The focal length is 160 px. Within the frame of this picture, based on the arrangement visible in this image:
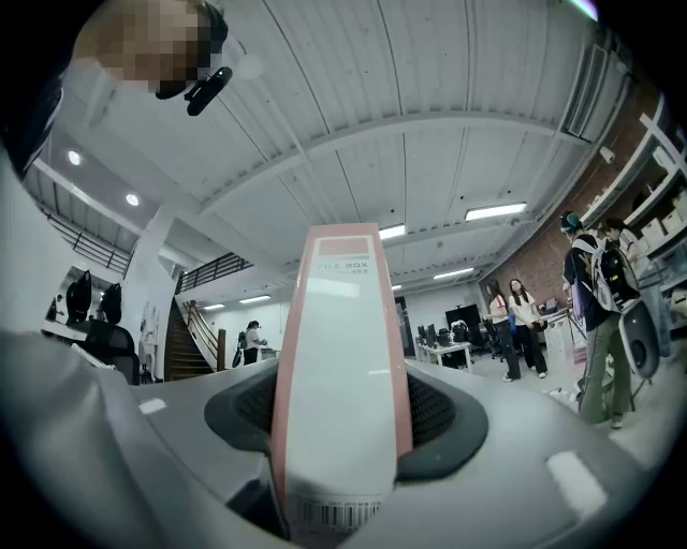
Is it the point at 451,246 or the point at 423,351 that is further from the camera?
the point at 423,351

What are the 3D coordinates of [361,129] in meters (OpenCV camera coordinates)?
(0.165, -1.363, 1.170)

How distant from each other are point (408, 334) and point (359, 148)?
17.302ft

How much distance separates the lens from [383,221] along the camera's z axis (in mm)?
2584

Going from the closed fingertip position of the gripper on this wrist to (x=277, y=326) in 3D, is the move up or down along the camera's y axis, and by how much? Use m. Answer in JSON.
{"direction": "down", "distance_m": 1.425}

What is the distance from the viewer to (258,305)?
5142 mm

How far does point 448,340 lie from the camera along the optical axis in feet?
8.206

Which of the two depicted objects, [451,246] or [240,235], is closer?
[240,235]

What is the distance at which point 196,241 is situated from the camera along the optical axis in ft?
13.266

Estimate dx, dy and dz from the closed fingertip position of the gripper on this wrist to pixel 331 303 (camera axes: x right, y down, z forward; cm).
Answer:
(0.0, -3.7, -0.8)

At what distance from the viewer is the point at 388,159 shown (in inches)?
63.00

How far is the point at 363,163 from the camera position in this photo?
5.388ft

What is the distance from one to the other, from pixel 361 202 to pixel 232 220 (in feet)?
6.550

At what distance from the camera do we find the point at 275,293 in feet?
16.664

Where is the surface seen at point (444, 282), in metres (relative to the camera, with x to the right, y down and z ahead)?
(3.468, 0.143, 5.015)

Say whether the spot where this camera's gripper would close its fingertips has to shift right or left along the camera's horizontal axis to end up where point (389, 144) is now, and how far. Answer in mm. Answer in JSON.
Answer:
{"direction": "right", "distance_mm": 504}

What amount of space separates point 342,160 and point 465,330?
3.473m

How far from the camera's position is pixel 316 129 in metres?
1.244

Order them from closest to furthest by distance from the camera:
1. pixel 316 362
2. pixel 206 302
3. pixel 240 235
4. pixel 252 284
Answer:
1. pixel 316 362
2. pixel 240 235
3. pixel 252 284
4. pixel 206 302

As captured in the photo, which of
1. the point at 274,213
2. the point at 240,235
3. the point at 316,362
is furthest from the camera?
the point at 240,235

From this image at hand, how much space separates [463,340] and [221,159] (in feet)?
14.975

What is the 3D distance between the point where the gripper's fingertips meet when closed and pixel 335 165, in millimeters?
2047

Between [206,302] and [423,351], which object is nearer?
[423,351]

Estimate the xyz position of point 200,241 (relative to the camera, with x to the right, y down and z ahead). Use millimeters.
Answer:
(-4498, -1155, 4085)

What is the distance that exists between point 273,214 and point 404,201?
1965mm

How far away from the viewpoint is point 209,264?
16.399 feet

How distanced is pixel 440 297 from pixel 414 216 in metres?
3.816
